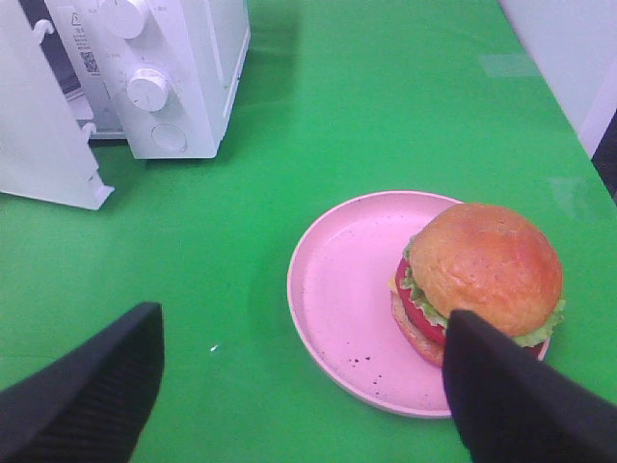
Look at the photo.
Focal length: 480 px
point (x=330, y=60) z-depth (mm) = 675
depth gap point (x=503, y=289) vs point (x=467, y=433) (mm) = 192
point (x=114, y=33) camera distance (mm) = 408
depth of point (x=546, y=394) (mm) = 83
